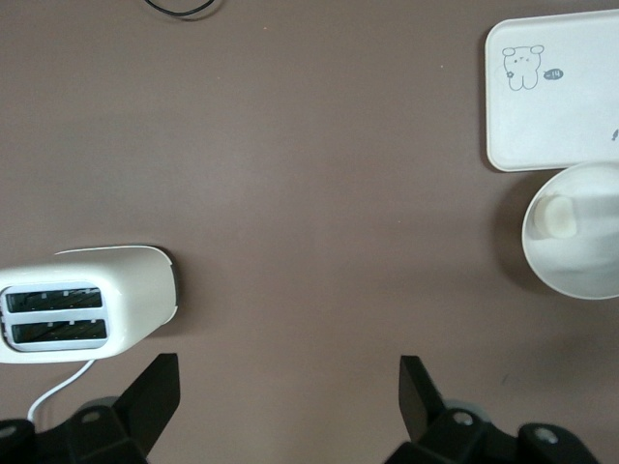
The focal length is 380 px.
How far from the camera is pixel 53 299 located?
52.6cm

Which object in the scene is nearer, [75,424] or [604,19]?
[75,424]

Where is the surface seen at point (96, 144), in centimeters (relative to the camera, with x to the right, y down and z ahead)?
(-35.5, -15.1, 61.0)

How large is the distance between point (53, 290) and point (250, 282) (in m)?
0.274

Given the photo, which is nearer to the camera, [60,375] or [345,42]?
[345,42]

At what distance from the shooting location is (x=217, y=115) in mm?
594

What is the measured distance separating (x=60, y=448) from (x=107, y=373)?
2.169 feet

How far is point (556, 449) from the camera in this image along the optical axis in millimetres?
91

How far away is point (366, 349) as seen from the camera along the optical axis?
628mm

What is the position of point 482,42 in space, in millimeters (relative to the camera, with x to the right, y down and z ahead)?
(256, -293, 560)

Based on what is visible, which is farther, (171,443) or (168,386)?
(171,443)

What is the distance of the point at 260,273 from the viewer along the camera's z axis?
2.040ft

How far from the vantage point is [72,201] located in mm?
624

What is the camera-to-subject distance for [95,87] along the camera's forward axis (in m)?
0.599

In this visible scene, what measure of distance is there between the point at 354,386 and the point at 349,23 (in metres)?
0.584

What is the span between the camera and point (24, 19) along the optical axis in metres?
0.592

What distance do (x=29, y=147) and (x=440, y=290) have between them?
71.8cm
